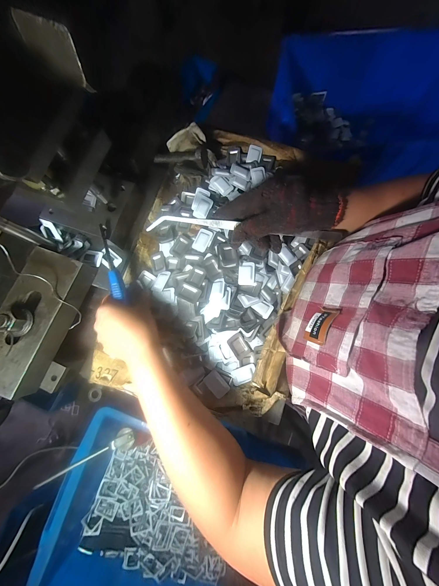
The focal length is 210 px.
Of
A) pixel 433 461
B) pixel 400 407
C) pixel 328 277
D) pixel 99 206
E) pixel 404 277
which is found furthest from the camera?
pixel 99 206

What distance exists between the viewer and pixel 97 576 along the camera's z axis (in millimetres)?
414

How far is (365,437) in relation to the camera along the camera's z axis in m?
0.168

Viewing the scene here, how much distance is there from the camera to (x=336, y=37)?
1.670ft

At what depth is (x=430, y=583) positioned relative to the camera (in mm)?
107

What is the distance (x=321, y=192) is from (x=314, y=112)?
0.562 meters

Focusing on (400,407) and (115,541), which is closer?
(400,407)

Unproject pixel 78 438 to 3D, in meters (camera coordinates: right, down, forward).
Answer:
(-0.740, 0.764, 1.078)

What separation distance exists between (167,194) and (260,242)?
0.209 m

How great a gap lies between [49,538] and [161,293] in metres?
0.493

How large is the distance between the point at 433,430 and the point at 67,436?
1478 mm

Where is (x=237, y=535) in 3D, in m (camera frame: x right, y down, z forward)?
(0.017, 0.229, 0.194)

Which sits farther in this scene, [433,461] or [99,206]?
[99,206]

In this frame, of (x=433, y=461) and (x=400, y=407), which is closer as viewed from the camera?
(x=433, y=461)

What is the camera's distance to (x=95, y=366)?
33.4cm

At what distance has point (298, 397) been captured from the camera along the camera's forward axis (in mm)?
241

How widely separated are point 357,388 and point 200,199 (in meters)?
0.351

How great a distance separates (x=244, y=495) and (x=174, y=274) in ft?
0.974

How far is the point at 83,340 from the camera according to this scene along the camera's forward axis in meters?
0.376

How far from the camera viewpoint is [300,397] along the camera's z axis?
23.8cm

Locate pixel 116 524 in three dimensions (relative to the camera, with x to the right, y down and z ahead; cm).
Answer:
(-22.9, 51.3, 45.6)

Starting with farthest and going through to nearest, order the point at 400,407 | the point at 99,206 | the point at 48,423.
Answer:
the point at 48,423
the point at 99,206
the point at 400,407

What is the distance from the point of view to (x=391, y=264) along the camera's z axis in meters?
0.202
